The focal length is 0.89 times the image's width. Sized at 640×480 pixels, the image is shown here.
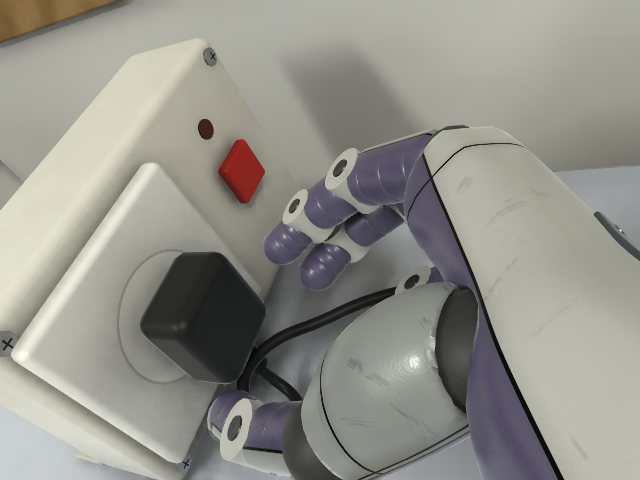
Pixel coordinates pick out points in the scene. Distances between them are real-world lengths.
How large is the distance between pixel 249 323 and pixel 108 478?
0.111 m

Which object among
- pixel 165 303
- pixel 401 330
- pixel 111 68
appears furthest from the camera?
pixel 111 68

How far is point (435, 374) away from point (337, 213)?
3.79 inches

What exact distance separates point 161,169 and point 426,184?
0.121m

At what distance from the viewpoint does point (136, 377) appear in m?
0.201

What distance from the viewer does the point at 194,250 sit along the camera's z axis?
0.744 ft

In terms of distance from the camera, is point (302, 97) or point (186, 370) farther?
point (302, 97)

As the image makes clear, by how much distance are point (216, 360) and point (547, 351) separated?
5.34 inches

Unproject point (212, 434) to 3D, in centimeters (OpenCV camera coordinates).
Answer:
(-3.3, 6.0, 17.5)

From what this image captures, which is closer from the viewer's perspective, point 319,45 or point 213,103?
point 213,103

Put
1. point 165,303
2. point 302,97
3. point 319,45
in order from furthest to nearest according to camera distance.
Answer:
1. point 302,97
2. point 319,45
3. point 165,303

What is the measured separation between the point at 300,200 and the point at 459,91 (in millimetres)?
172

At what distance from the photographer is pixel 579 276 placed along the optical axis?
8.5 centimetres

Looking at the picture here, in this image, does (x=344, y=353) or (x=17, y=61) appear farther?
(x=17, y=61)

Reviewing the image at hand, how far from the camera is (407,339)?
0.325 feet

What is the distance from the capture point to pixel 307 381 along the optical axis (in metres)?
0.242

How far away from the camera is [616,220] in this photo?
0.754 feet

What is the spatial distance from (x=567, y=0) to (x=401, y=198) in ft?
0.572

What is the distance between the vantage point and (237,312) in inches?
7.99

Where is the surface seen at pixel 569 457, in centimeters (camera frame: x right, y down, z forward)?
(3.1, 2.7, 7.1)

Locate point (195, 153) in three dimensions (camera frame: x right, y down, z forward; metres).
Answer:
(-0.053, -0.037, 0.241)

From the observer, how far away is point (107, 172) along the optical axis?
0.204m

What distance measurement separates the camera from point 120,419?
196 millimetres
